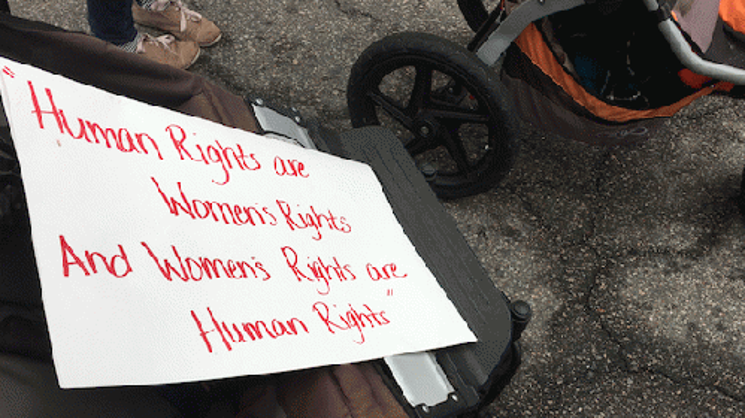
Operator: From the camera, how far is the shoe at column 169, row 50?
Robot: Approximately 2.29 meters
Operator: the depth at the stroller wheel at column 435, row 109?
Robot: Approximately 1.91 meters
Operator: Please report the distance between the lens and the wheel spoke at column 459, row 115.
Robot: Approximately 1.88 meters
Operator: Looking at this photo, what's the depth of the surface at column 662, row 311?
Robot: Approximately 1.93 meters
